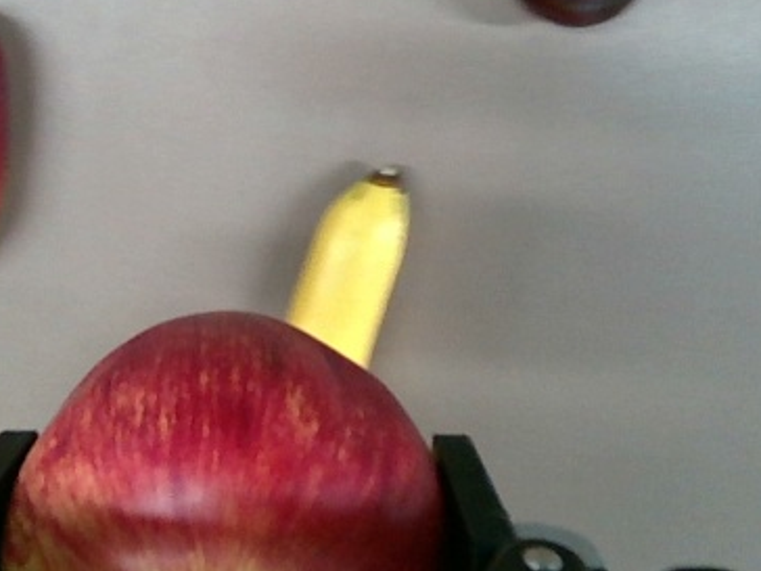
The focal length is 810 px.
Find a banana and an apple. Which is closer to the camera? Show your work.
Banana: at (346, 283), depth ≈ 33.6 cm
Apple: at (224, 509), depth ≈ 11.3 cm
Depths: 11.3 < 33.6
Answer: apple
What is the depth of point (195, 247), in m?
0.37
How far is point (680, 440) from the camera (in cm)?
39.1
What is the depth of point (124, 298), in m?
0.38
